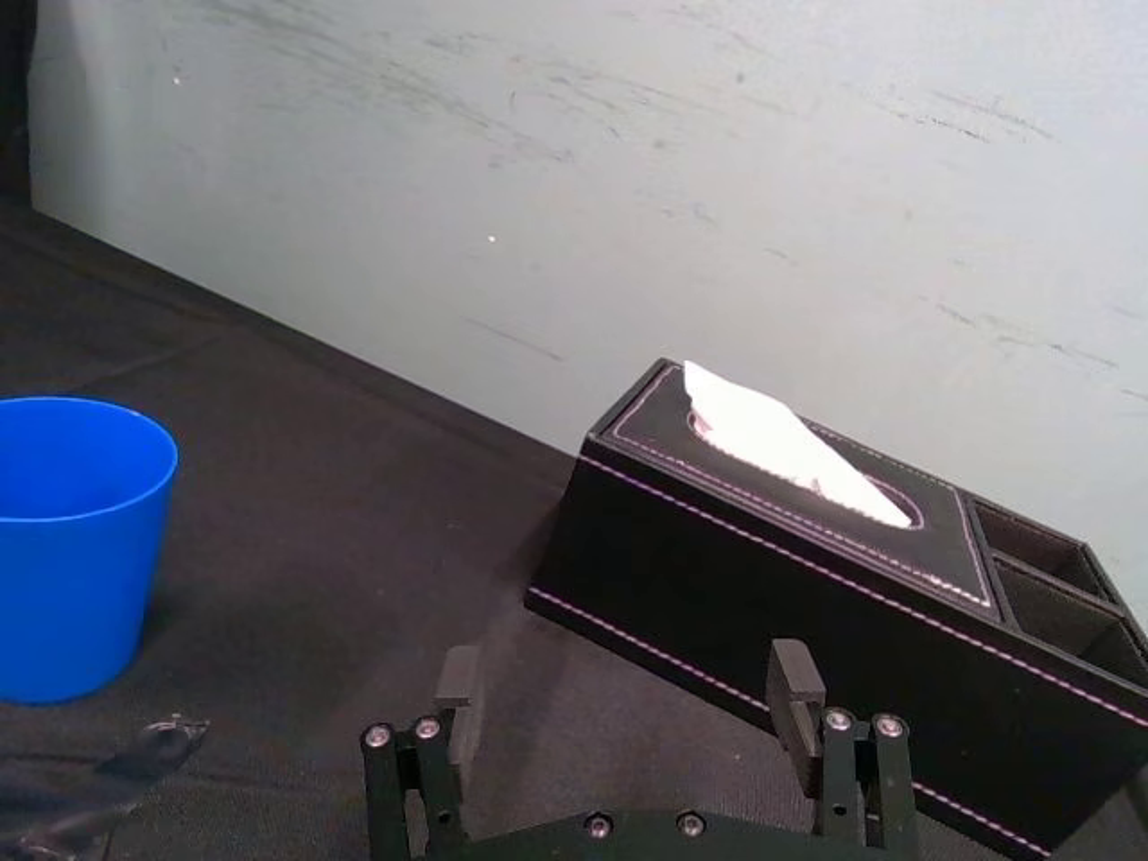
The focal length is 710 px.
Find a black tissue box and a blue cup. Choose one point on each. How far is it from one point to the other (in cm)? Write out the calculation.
Black tissue box: at (974, 623), depth ≈ 25.5 cm
Blue cup: at (85, 465), depth ≈ 23.5 cm
Gap in the image plane ≈ 31.5 cm
Depth gap = 25.5 - 23.5 = 2.0 cm
Distance = √(gap in the image plane² + depth gap²) = √(31.5² + 2.0²) = 31.6 cm
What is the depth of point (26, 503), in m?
0.229
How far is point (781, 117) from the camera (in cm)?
57.4
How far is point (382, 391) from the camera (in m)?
0.454
